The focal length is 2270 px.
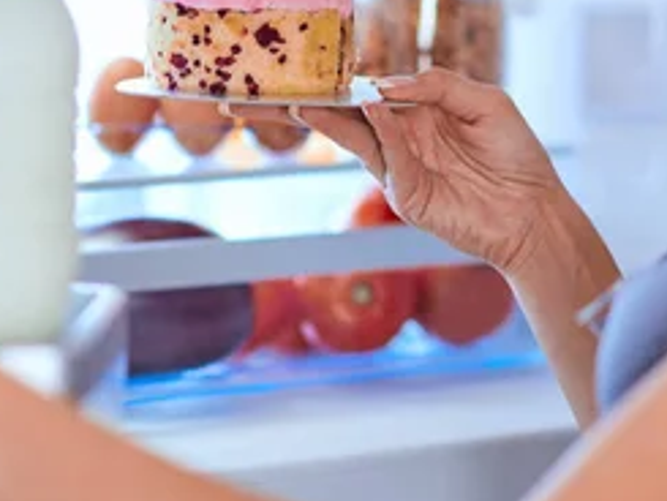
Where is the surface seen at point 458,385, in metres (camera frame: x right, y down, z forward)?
(0.10, 0.11, 1.80)

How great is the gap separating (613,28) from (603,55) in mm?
25

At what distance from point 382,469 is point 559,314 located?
0.94ft

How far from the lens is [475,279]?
183 centimetres

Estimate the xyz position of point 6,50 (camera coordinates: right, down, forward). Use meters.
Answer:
(-0.10, -0.06, 0.71)

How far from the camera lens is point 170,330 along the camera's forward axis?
1673 millimetres

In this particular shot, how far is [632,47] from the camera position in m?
1.96

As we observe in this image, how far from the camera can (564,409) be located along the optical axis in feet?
5.49

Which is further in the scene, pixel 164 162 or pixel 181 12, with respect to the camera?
pixel 164 162

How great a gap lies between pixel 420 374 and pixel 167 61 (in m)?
0.50

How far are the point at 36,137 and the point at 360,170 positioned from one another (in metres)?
1.14

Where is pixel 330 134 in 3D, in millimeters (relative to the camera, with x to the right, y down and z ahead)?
(-2, -68, 1332)

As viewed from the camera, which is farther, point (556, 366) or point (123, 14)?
point (123, 14)

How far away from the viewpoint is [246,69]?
4.58 feet

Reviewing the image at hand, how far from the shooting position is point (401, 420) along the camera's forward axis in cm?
164

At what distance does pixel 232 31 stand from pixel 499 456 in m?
0.37

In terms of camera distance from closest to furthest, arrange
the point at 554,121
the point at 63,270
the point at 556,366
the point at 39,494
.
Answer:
the point at 39,494 < the point at 63,270 < the point at 556,366 < the point at 554,121

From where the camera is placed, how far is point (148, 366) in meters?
1.67

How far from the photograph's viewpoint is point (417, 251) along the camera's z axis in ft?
5.77

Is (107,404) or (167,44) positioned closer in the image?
(107,404)

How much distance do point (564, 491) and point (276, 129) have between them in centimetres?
115

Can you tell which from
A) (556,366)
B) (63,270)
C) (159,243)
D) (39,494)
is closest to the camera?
(39,494)

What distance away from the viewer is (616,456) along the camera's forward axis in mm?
712
